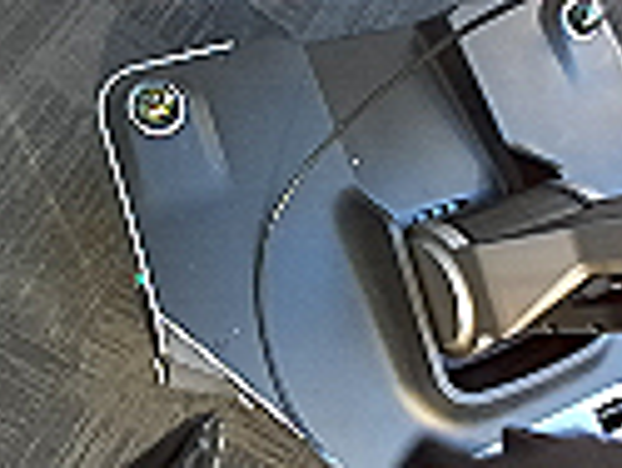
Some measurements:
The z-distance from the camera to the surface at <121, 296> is 64.3 centimetres.
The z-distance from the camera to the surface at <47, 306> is 61.3 centimetres.
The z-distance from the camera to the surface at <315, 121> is 46.9 centimetres.
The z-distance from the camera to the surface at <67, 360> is 61.7 centimetres.
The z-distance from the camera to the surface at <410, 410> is 43.1 centimetres.
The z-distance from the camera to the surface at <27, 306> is 60.6 centimetres.
